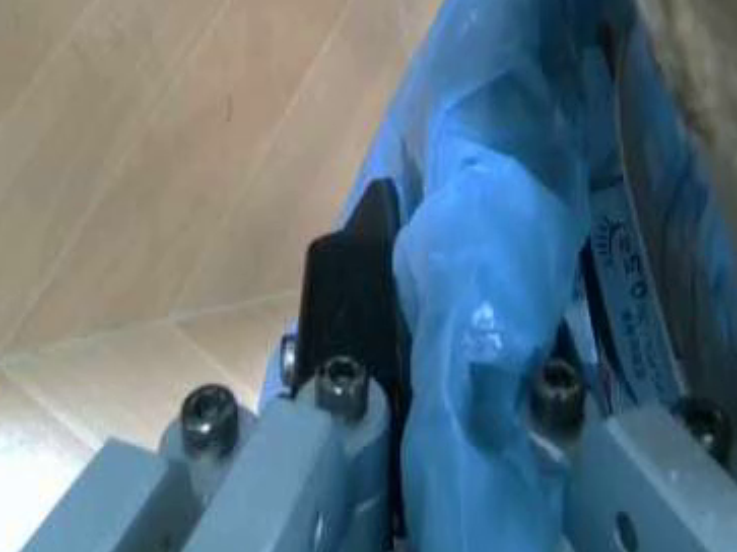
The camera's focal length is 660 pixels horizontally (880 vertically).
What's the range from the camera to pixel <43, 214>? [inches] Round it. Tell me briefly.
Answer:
Estimated at 29 inches.
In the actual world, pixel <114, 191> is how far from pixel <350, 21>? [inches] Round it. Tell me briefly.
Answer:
Roughly 15 inches.
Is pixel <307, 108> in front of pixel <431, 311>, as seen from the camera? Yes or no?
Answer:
no
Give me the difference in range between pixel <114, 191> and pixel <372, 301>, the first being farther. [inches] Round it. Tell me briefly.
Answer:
Close to 26 inches.
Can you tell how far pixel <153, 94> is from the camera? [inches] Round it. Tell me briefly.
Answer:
Depth: 32 inches.
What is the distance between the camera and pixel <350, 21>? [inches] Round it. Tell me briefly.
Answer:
37 inches or so.
